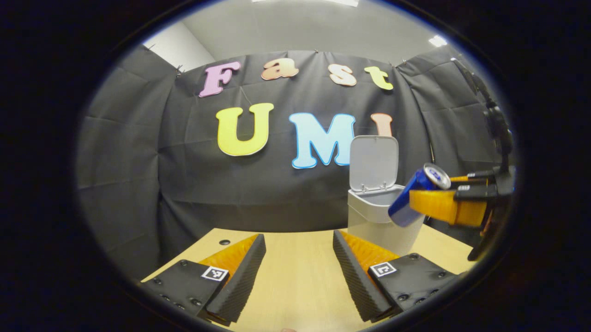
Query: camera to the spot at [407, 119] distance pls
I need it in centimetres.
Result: 73.9
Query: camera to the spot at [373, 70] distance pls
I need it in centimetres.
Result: 72.5
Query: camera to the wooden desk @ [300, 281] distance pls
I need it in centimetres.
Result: 35.4
